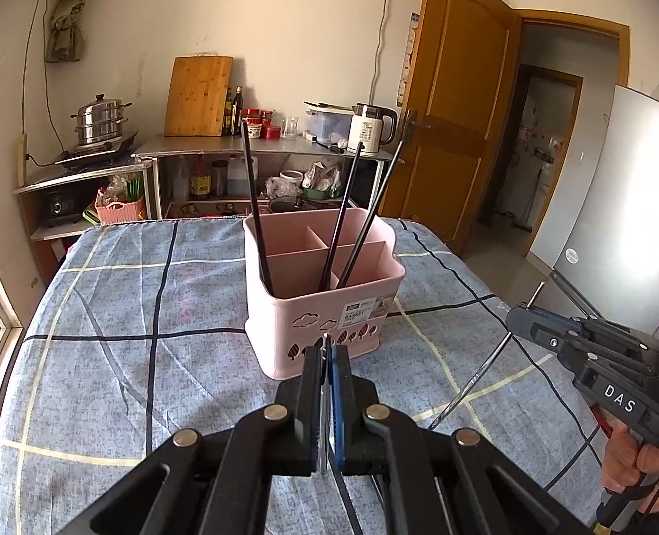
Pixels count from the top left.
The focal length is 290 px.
How far back from the lens is the tablecloth located at (138, 332)?
=> 28.7 cm
So how far away from us is the steel counter located at (258, 147) in this picture?
=> 113.0 cm
Range to the pink utensil basket located at (323, 294)?
=> 24.2 cm
What's the distance from my viewpoint to the wooden door located at (451, 119)?
=> 135.3 cm
Depth estimate for the steamer pot located at (98, 119), please.
=> 81.8 cm
What's the z-distance of point (503, 194) from the camera?
=> 298.5 cm
From the camera, how far is point (160, 433)?
=> 19.6 cm
